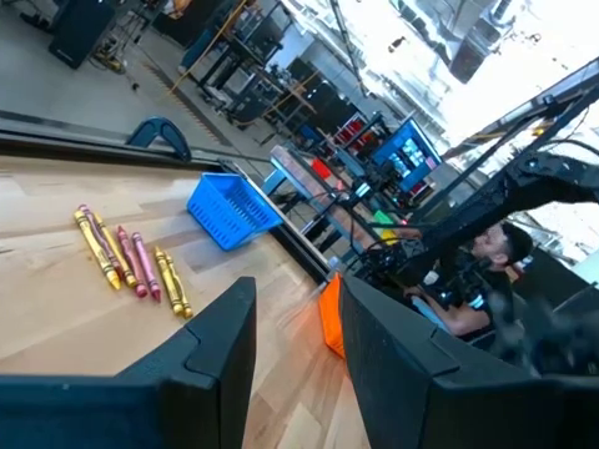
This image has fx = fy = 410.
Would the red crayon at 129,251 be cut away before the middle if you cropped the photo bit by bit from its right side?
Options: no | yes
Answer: no
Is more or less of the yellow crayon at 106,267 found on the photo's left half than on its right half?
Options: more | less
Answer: more
